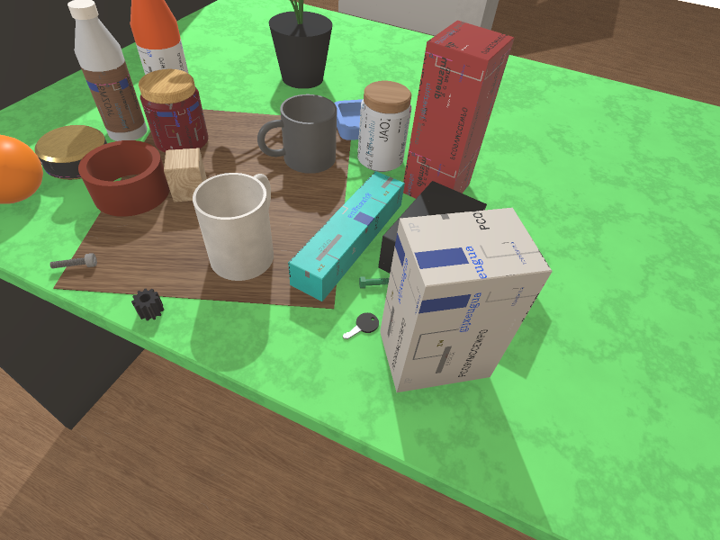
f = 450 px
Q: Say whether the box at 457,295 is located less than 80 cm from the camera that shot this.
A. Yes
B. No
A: A.
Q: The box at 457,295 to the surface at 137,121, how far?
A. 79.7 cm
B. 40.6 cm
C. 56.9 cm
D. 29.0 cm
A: C.
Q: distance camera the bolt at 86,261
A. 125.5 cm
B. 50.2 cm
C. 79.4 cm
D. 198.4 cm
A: B.
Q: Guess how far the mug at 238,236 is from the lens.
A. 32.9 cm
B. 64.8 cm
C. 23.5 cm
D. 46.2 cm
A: D.
